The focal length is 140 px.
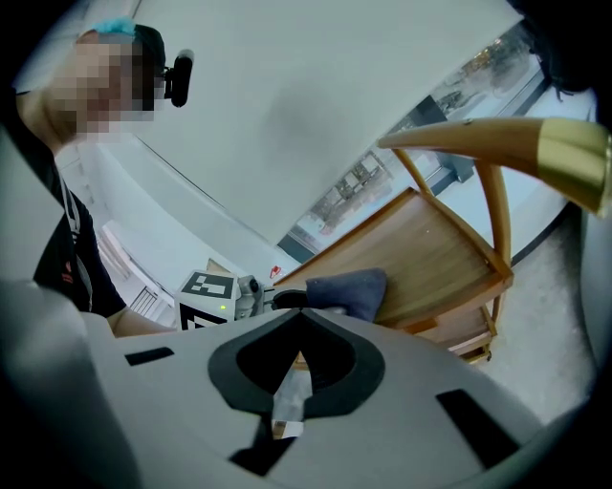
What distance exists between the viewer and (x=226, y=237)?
0.68 metres

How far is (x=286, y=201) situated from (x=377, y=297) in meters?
0.53

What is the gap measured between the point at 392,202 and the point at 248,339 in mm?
381

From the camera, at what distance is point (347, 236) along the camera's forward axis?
1.331 feet

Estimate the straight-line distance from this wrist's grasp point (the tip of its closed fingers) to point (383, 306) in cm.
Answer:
14.7

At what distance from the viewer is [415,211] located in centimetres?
24.0

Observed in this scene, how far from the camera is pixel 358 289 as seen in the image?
163 millimetres

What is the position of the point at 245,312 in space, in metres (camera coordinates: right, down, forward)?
(-0.065, 0.079, 0.140)

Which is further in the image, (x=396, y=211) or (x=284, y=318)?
(x=396, y=211)

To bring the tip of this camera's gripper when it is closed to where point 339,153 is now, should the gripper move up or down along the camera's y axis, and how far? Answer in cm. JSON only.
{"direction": "up", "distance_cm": 34.5}

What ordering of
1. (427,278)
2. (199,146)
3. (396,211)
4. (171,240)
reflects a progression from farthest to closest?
1. (171,240)
2. (199,146)
3. (396,211)
4. (427,278)

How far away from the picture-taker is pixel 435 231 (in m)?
0.18

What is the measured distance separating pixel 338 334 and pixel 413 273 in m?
0.17

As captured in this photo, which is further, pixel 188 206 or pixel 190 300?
pixel 188 206

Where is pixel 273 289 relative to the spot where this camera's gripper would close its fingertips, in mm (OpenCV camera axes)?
(-39, 21, 97)

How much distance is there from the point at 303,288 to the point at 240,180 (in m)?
0.59

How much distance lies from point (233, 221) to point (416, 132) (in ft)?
2.70

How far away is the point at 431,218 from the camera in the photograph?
19.6cm

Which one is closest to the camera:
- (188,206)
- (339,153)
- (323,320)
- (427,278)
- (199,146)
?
(323,320)

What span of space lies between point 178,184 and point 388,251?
1.01 meters

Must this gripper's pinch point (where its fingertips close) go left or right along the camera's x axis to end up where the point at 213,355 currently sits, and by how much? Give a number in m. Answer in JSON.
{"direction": "left", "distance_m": 0.032}

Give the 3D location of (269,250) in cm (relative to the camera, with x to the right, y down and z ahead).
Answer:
(-20.1, 6.0, 79.8)

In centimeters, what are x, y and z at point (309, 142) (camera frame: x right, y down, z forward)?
(1.5, -33.3, 43.8)

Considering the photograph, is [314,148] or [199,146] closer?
[314,148]

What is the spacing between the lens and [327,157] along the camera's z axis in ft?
1.48

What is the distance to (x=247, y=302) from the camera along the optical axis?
156 mm

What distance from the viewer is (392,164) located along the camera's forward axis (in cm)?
59.6
